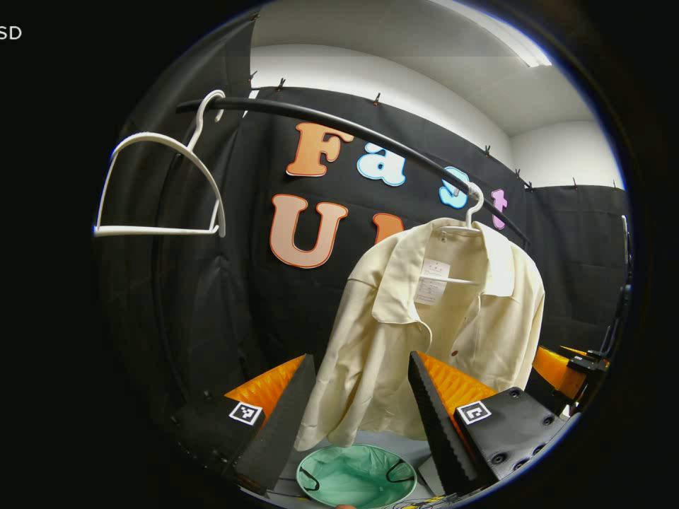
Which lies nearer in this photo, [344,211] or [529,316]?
[529,316]

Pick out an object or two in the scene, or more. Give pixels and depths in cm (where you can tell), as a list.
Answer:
- cream shirt (447, 333): 34.9 cm
- empty hanger (157, 184)

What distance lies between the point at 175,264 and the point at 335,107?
3.631 ft

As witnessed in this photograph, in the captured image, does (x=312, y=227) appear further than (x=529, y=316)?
Yes

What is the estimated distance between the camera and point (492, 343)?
31.9cm

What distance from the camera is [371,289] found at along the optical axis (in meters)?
0.358

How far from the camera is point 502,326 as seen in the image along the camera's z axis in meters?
0.320

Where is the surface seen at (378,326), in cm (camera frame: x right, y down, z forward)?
(5.9, 12.9, 33.7)

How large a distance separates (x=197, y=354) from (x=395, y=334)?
1055 mm

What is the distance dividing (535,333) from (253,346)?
4.115 feet

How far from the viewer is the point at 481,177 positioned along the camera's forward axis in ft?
3.748

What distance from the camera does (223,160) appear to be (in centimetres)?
91.3

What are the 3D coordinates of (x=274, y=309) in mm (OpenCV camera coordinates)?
(-304, 283, 981)

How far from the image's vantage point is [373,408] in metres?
0.355

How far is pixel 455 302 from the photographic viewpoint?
34.6cm

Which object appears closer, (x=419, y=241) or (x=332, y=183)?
(x=419, y=241)

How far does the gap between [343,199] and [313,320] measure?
0.607 metres

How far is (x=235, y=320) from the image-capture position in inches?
40.62
